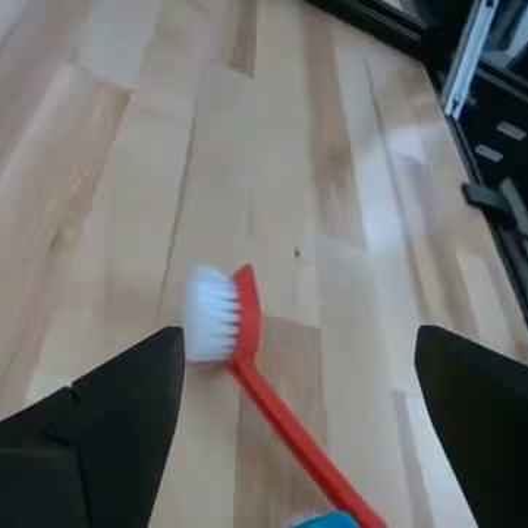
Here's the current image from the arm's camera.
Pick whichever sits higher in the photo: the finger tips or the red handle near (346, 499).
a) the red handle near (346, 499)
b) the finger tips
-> b)
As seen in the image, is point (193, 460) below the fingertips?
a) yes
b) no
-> a)
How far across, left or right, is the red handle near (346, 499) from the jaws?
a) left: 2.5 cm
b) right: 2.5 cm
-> b)
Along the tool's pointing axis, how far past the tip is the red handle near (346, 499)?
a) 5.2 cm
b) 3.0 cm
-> a)
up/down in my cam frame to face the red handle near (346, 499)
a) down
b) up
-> a)
